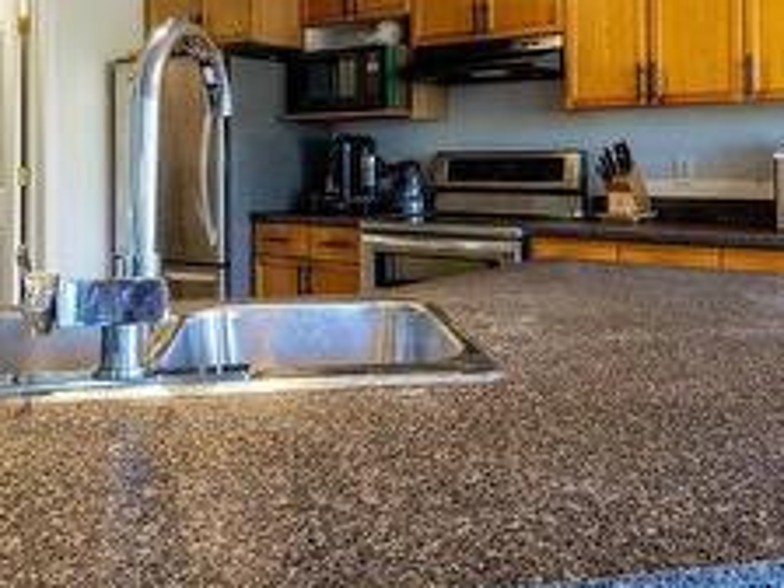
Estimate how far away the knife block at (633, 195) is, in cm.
365.8
